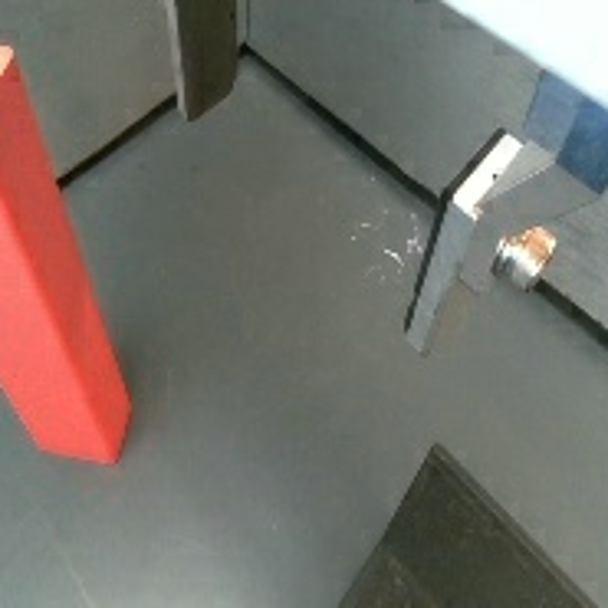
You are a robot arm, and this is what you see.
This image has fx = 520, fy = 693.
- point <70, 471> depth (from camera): 23.6 cm
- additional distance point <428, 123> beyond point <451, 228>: 20.9 cm
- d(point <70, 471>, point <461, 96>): 26.5 cm
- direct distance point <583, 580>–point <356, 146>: 22.6 cm
